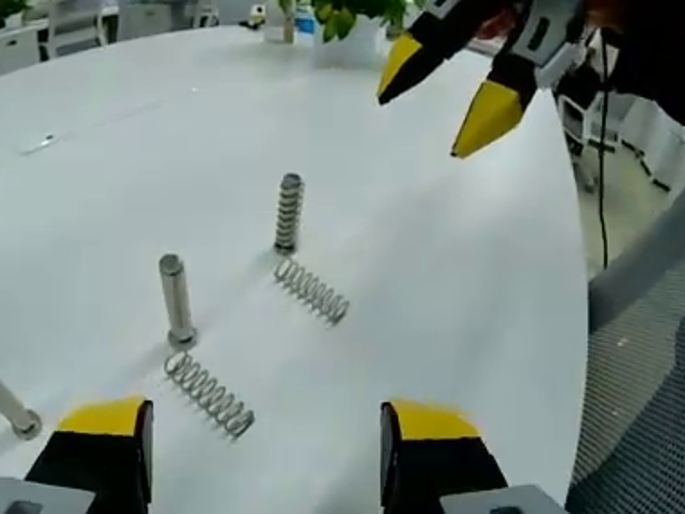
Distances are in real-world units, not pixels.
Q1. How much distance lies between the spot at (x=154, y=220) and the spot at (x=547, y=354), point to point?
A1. 30.7 cm.

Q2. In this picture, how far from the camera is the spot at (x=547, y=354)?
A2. 23.5 cm.

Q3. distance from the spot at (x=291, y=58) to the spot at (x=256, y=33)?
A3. 44.1 cm.

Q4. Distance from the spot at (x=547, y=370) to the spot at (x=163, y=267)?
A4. 24.0 cm.

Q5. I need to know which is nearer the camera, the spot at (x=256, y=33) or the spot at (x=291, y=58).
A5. The spot at (x=291, y=58).

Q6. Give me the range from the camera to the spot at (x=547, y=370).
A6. 22.3 cm.

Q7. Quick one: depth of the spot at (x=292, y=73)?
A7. 67.6 cm.

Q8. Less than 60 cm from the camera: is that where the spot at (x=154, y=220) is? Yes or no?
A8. Yes.

